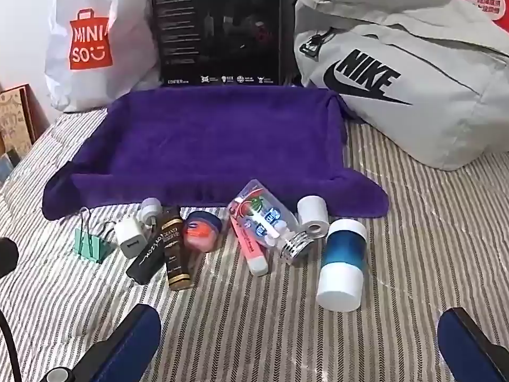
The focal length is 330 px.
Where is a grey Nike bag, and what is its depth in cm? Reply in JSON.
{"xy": [424, 65], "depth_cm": 33.3}
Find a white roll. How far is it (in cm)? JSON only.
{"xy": [312, 209], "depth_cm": 30.4}
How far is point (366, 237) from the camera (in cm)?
28.7
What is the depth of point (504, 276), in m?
0.28
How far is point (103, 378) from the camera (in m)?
0.07
